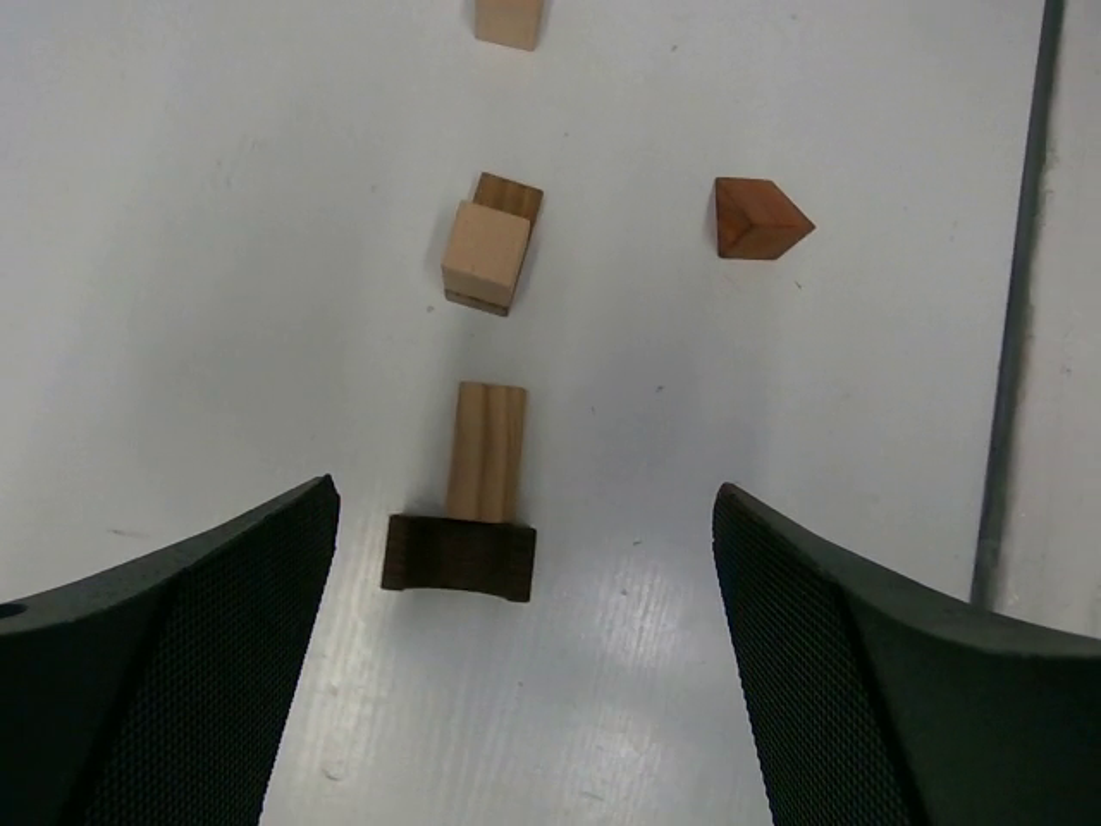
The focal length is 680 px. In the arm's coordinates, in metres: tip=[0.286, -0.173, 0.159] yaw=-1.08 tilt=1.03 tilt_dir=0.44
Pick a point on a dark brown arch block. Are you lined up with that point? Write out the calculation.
Dark brown arch block: pixel (458, 558)
Going straight down, the gripper lands at: (508, 505)
Error right in the image ≈ -0.020 m
Error up in the image ≈ -0.022 m
Image right, in the arm's axes = (cos(yaw), sin(yaw)) = (cos(-1.08), sin(-1.08)) = (0.471, -0.882)
Image up, in the arm's axes = (-sin(yaw), cos(yaw)) = (0.882, 0.471)
Move = error right · image right + error up · image up = -0.020 · (0.471, -0.882) + (-0.022) · (0.882, 0.471) = (-0.029, 0.007) m
Goal = tip + move = (0.286, -0.173) + (-0.029, 0.007) = (0.257, -0.166) m
Length of the move = √((-0.029)² + 0.007²) = 0.030 m
Lined up (within 0.02 m)? 0.030 ≥ 0.02, so no
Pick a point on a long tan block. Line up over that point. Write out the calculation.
Long tan block: pixel (487, 451)
Going straight down, the gripper lands at: (508, 505)
Error right in the image ≈ -0.010 m
Error up in the image ≈ 0.022 m
Image right, in the arm's axes = (cos(yaw), sin(yaw)) = (cos(-1.08), sin(-1.08)) = (0.471, -0.882)
Image up, in the arm's axes = (-sin(yaw), cos(yaw)) = (0.882, 0.471)
Move = error right · image right + error up · image up = -0.010 · (0.471, -0.882) + 0.022 · (0.882, 0.471) = (0.015, 0.019) m
Goal = tip + move = (0.286, -0.173) + (0.015, 0.019) = (0.301, -0.154) m
Length of the move = √(0.015² + 0.019²) = 0.024 m
Lined up to begin with (within 0.02 m)? 0.024 ≥ 0.02, so no
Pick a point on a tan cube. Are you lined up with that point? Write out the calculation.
Tan cube: pixel (480, 255)
Going straight down, the gripper lands at: (508, 505)
Error right in the image ≈ -0.014 m
Error up in the image ≈ 0.098 m
Image right, in the arm's axes = (cos(yaw), sin(yaw)) = (cos(-1.08), sin(-1.08)) = (0.471, -0.882)
Image up, in the arm's axes = (-sin(yaw), cos(yaw)) = (0.882, 0.471)
Move = error right · image right + error up · image up = -0.014 · (0.471, -0.882) + 0.098 · (0.882, 0.471) = (0.080, 0.059) m
Goal = tip + move = (0.286, -0.173) + (0.080, 0.059) = (0.366, -0.114) m
Length of the move = √(0.080² + 0.059²) = 0.099 m
Lined up (within 0.02 m)? 0.099 ≥ 0.02, so no
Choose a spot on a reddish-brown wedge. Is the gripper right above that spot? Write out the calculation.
Reddish-brown wedge: pixel (759, 219)
Going straight down, the gripper lands at: (508, 505)
Error right in the image ≈ 0.104 m
Error up in the image ≈ 0.123 m
Image right, in the arm's axes = (cos(yaw), sin(yaw)) = (cos(-1.08), sin(-1.08)) = (0.471, -0.882)
Image up, in the arm's axes = (-sin(yaw), cos(yaw)) = (0.882, 0.471)
Move = error right · image right + error up · image up = 0.104 · (0.471, -0.882) + 0.123 · (0.882, 0.471) = (0.157, -0.034) m
Goal = tip + move = (0.286, -0.173) + (0.157, -0.034) = (0.443, -0.207) m
Length of the move = √(0.157² + (-0.034)²) = 0.161 m
Lined up (within 0.02 m)? 0.161 ≥ 0.02, so no
